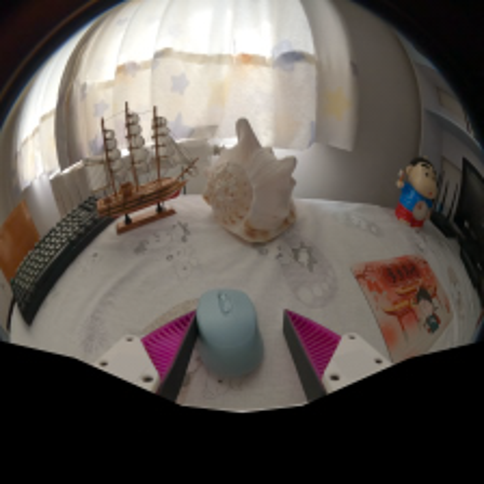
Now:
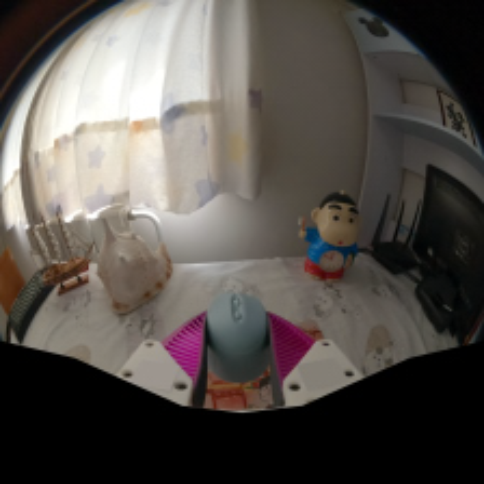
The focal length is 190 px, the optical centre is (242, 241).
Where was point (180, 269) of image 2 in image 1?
[300, 202]
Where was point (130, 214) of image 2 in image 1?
[217, 148]
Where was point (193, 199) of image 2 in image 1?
[307, 137]
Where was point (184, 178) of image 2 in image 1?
[302, 114]
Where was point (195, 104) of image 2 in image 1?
[311, 56]
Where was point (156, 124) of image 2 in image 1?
[265, 62]
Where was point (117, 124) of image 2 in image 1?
[206, 58]
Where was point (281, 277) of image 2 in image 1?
[387, 220]
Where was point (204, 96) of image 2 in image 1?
[314, 53]
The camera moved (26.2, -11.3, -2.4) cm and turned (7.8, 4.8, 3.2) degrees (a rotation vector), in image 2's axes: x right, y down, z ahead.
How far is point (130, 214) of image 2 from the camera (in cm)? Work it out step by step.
In image 1: (217, 148)
Lens distortion: too large to triangulate
Estimated depth ≈ 58.5 cm
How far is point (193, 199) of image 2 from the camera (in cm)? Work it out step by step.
In image 1: (307, 137)
Lens distortion: too large to triangulate
Estimated depth ≈ 51.3 cm
